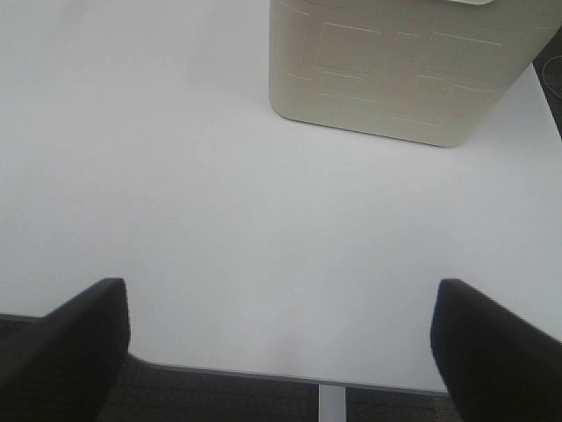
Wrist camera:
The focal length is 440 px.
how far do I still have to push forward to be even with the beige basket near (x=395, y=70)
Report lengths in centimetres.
27.0 cm.

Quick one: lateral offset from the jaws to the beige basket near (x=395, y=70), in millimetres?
Right 99 mm.

